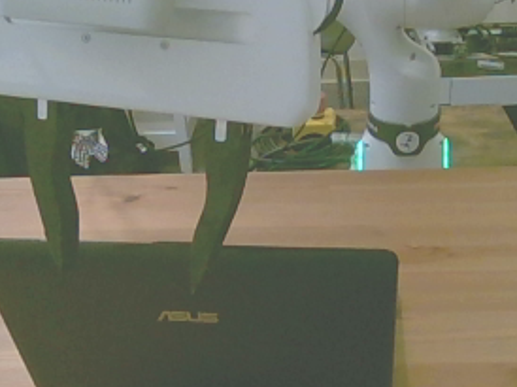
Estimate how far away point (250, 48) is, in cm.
36.4
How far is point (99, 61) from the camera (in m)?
0.39
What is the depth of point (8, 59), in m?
0.40
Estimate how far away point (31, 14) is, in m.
0.39
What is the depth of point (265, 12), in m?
0.36
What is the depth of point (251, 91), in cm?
36.8
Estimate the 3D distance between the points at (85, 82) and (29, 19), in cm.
4.5
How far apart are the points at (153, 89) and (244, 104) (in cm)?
4.9
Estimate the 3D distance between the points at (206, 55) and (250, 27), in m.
0.03
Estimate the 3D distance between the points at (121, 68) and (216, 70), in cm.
5.2
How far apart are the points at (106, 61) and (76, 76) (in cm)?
2.0
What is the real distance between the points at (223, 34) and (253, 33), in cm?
1.6
